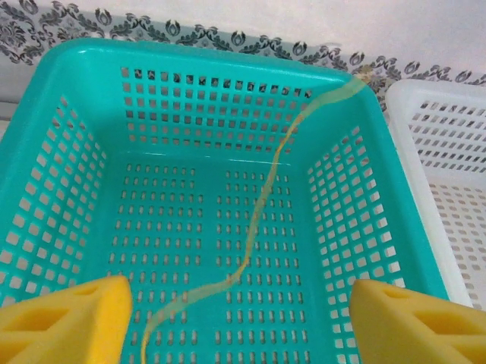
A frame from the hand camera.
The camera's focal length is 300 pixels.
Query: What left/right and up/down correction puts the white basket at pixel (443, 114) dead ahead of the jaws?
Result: 0.202 metres to the right; 0.006 metres up
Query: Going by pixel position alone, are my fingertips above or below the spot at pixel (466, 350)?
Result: above
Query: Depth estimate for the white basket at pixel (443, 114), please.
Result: 0.294 metres
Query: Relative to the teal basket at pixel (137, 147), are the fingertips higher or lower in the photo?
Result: lower
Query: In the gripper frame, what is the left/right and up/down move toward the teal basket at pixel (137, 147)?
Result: 0.101 metres to the left; 0.025 metres down
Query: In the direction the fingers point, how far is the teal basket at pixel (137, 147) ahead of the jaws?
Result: 0.211 metres
